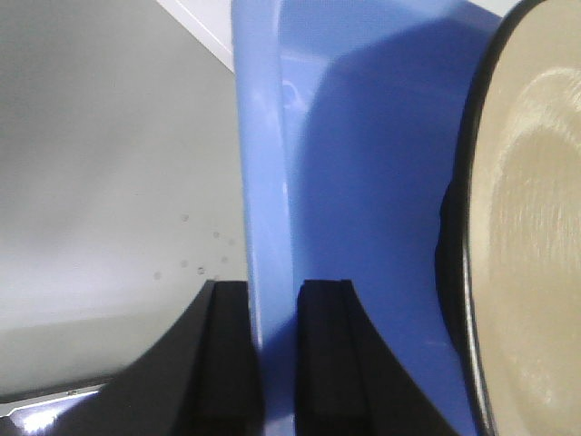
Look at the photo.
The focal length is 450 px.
Query: So how far away from us is the tray at pixel (x=363, y=182) in this picture?
Result: It's roughly 0.18 m from the lens.
Query: What's the depth of point (x=559, y=213) in this frame?
Result: Around 0.20 m.
Query: Range to the disk at pixel (x=536, y=228)?
Result: The disk at pixel (x=536, y=228) sits about 0.18 m away.
Query: What's the distance to point (x=544, y=350) from the camera position?
Result: Its depth is about 0.17 m.
Query: Is point (x=450, y=29) nearer the camera than point (x=62, y=133), or is it the reverse?
Result: Point (x=450, y=29) is closer.
Query: how far is the disk at pixel (x=536, y=228) from the tray at pixel (x=363, y=182) in real life
Result: About 0.07 m apart.
Query: Is the distance from the camera to point (x=341, y=26) greater than the distance to point (x=516, y=422)?
Result: Yes.
Query: At what distance from the camera does point (x=58, y=169) appear?
Result: Somewhere near 0.96 m.
